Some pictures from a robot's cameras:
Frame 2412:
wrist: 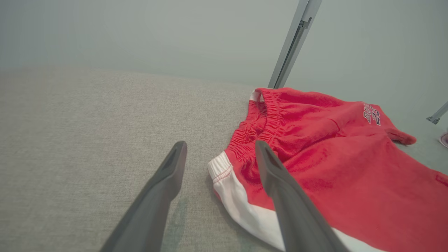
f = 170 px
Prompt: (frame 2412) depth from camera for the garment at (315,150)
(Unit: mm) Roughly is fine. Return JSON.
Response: {"answer_mm": 184}

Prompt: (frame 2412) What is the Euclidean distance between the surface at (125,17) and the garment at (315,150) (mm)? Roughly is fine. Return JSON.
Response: {"answer_mm": 581}

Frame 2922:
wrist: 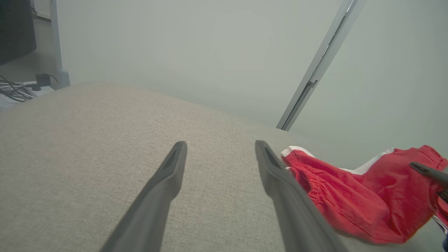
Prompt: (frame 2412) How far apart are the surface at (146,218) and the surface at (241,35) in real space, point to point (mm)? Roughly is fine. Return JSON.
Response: {"answer_mm": 594}

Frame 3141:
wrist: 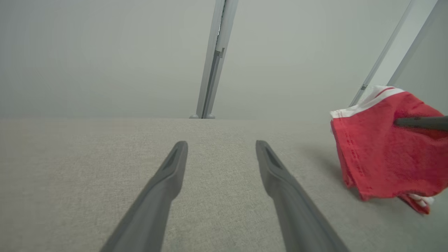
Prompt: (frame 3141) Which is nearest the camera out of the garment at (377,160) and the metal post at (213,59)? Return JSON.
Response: {"answer": "garment"}

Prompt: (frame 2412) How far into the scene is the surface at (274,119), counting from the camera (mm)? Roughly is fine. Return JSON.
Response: {"answer_mm": 216}

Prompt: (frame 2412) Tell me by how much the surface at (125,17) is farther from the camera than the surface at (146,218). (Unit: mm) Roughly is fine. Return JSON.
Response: {"answer_mm": 420}

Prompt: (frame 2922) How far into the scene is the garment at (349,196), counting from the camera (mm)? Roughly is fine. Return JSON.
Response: {"answer_mm": 241}

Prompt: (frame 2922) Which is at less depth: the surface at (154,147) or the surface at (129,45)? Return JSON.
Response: {"answer": "surface at (154,147)"}

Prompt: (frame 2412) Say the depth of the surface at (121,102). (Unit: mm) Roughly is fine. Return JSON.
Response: {"answer_mm": 236}

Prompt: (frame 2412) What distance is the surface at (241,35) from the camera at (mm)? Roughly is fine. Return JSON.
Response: {"answer_mm": 558}

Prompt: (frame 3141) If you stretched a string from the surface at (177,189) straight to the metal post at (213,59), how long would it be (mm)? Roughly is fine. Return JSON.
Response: {"answer_mm": 594}

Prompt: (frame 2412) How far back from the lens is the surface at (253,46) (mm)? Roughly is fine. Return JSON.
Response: {"answer_mm": 584}

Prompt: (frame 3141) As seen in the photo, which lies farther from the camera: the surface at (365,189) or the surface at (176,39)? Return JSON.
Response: {"answer": "surface at (176,39)"}

